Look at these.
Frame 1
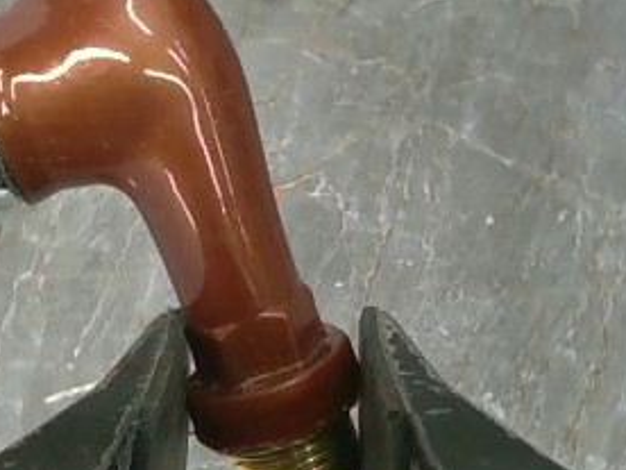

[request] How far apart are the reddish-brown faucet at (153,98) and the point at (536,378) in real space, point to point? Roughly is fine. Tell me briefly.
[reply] I get 23 cm.
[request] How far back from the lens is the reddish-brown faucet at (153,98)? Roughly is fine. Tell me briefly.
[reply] 12 cm or so.
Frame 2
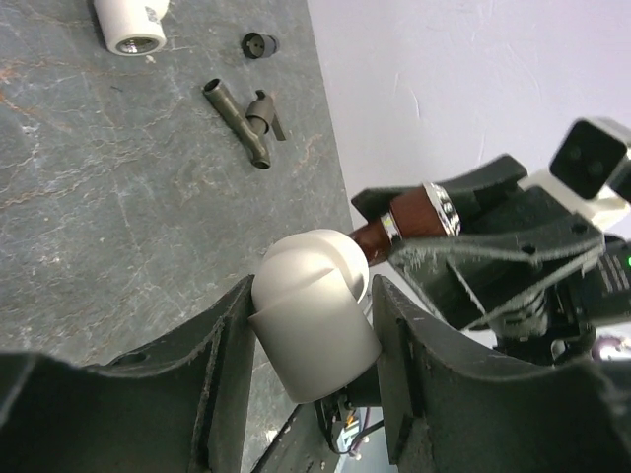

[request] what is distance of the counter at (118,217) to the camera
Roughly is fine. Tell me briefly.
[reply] Somewhere near 25 cm.
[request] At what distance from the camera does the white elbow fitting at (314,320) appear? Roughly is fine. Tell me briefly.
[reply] I'd estimate 11 cm.
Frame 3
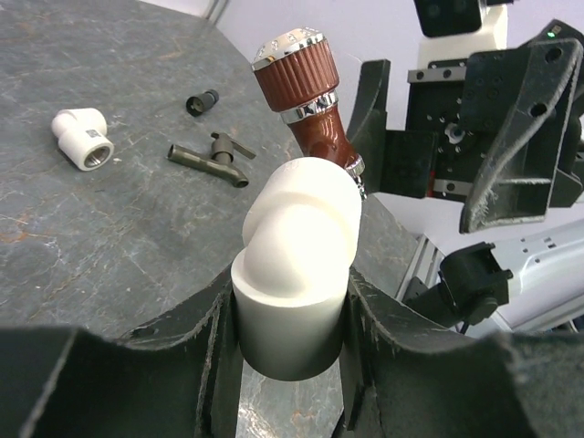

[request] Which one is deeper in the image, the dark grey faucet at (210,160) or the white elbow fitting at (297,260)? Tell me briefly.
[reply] It would be the dark grey faucet.
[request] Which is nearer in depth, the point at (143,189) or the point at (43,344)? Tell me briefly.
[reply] That would be the point at (43,344).
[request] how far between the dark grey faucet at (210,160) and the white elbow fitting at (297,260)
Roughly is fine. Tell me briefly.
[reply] I'd say 38 cm.
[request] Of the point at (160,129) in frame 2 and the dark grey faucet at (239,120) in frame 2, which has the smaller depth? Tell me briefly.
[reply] The point at (160,129) in frame 2 is closest.
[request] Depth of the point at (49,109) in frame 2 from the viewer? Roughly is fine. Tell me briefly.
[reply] Depth: 21 cm.
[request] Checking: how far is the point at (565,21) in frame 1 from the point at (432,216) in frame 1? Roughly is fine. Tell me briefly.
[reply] Around 9 cm, point to point.
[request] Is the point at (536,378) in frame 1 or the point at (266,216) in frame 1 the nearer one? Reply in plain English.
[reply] The point at (266,216) in frame 1, by the look of it.
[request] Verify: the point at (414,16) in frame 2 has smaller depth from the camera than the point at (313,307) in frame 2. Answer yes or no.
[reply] No.
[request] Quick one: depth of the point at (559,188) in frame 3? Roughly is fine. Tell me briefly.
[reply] 30 cm.
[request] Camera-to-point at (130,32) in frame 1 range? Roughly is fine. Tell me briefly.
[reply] 12 cm or so.
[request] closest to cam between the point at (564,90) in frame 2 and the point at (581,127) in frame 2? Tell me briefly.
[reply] The closer one is the point at (581,127) in frame 2.
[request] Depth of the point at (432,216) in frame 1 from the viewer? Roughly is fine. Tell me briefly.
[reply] About 34 cm.
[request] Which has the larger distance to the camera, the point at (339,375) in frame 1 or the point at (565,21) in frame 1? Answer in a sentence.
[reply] The point at (565,21) in frame 1 is the more distant one.
